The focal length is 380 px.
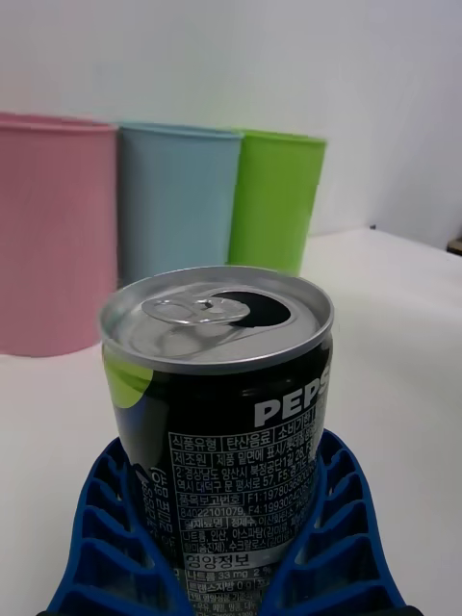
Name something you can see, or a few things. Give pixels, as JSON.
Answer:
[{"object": "can", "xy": [223, 404]}]

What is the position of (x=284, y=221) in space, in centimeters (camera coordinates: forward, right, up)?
(54.9, 7.9, 12.8)

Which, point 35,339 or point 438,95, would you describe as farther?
point 438,95

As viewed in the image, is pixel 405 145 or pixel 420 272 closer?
pixel 420 272

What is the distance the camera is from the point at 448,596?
0.737ft

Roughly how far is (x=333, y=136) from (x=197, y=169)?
48.0 centimetres

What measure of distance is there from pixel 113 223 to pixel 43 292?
0.102m

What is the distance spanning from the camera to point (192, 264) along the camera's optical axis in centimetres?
47.4

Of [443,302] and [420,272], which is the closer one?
[443,302]

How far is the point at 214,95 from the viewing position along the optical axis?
22.31 inches

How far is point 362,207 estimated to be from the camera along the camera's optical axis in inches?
38.27

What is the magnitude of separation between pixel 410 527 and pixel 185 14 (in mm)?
614

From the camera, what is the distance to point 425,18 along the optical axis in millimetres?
788

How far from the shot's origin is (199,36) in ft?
1.687

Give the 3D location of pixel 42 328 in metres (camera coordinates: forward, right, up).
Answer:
(0.382, -0.189, -0.019)

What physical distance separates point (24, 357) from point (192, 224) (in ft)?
0.769

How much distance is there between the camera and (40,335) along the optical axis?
385 mm

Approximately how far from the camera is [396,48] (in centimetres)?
77.2
